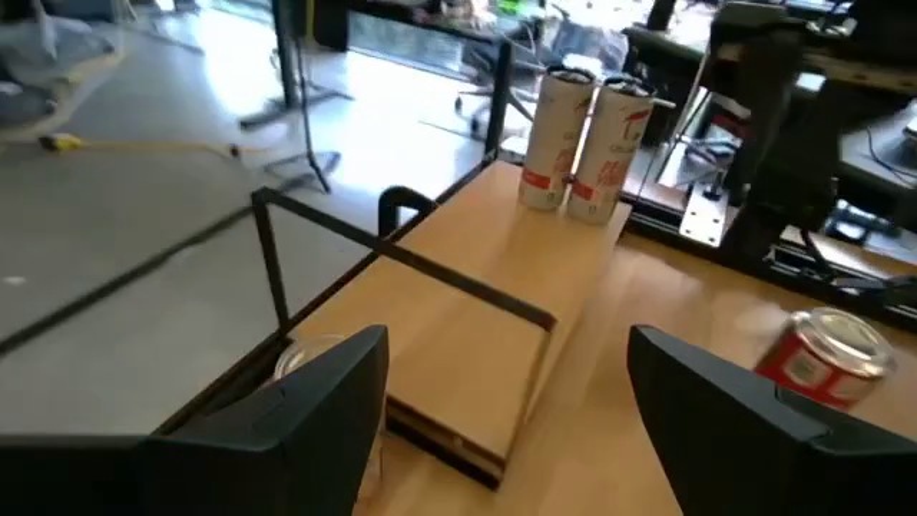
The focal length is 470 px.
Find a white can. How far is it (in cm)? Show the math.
Pixel: (568, 85)
Edges: (537, 208), (572, 69)
Apparent size = √((572 - 537)² + (208 - 69)²) = 143 px
Real size ≈ 15.8 cm
Distance = focal length · real size / apparent size = 470 · 15.8 / 143 = 51.9 cm
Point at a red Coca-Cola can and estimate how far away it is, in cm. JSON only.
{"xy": [828, 359], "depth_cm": 32.0}
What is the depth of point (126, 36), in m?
3.644
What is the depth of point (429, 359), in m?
0.371
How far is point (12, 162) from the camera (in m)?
2.154
